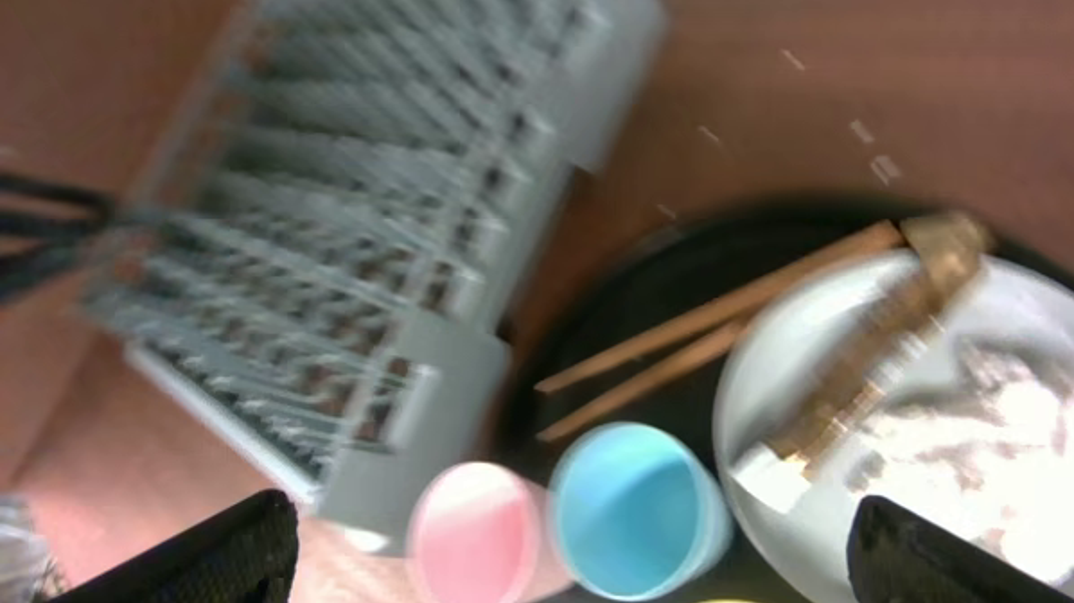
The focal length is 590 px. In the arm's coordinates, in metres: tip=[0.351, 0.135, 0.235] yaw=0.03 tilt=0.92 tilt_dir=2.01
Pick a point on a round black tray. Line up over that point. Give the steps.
Round black tray: at (704, 257)
Going straight down, the gripper lands at: (793, 542)
Gap right in the image: about -0.035 m
Gap up in the image: about 0.177 m
Image right, in the arm's axes = (cos(yaw), sin(yaw)) = (cos(0.03), sin(0.03)) = (1.000, 0.030)
Image up, in the arm's axes = (-sin(yaw), cos(yaw)) = (-0.030, 1.000)
Move = gap right * image right + gap up * image up = -0.035 * (1.000, 0.030) + 0.177 * (-0.030, 1.000) = (-0.040, 0.176) m
Target = tip + move = (0.351, 0.135) + (-0.040, 0.176) = (0.311, 0.311) m
Distance to move = sqrt((-0.040)^2 + 0.176^2) = 0.180 m
Already lined up (within 0.02 m)? 0.180 >= 0.02, so no
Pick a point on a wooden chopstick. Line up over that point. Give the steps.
Wooden chopstick: at (712, 345)
Going straight down, the gripper lands at: (793, 542)
Gap right in the image: about -0.035 m
Gap up in the image: about 0.114 m
Image right, in the arm's axes = (cos(yaw), sin(yaw)) = (cos(0.03), sin(0.03)) = (1.000, 0.030)
Image up, in the arm's axes = (-sin(yaw), cos(yaw)) = (-0.030, 1.000)
Move = gap right * image right + gap up * image up = -0.035 * (1.000, 0.030) + 0.114 * (-0.030, 1.000) = (-0.038, 0.113) m
Target = tip + move = (0.351, 0.135) + (-0.038, 0.113) = (0.313, 0.248) m
Distance to move = sqrt((-0.038)^2 + 0.113^2) = 0.119 m
Already lined up (within 0.02 m)? 0.119 >= 0.02, so no
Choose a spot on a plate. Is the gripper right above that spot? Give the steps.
Plate: at (1015, 309)
Going straight down, the gripper lands at: (793, 542)
Gap right in the image: about 0.118 m
Gap up in the image: about 0.106 m
Image right, in the arm's axes = (cos(yaw), sin(yaw)) = (cos(0.03), sin(0.03)) = (1.000, 0.030)
Image up, in the arm's axes = (-sin(yaw), cos(yaw)) = (-0.030, 1.000)
Move = gap right * image right + gap up * image up = 0.118 * (1.000, 0.030) + 0.106 * (-0.030, 1.000) = (0.115, 0.110) m
Target = tip + move = (0.351, 0.135) + (0.115, 0.110) = (0.466, 0.245) m
Distance to move = sqrt(0.115^2 + 0.110^2) = 0.159 m
Lined up (within 0.02 m)? 0.159 >= 0.02, so no
